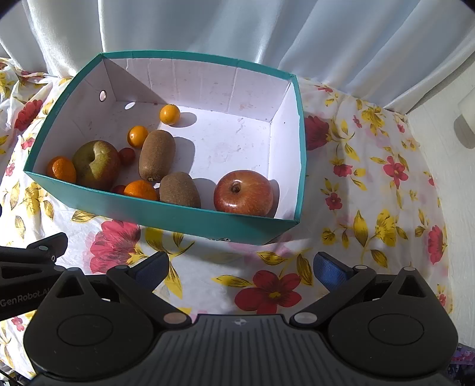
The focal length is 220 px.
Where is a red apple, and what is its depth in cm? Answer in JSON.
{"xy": [243, 192], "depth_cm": 24.0}
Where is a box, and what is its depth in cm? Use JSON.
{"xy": [241, 118], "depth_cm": 34.1}
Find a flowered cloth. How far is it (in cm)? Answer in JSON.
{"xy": [371, 204], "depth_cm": 33.0}
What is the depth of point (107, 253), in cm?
23.5
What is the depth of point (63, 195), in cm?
18.9
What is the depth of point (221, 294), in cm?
24.5
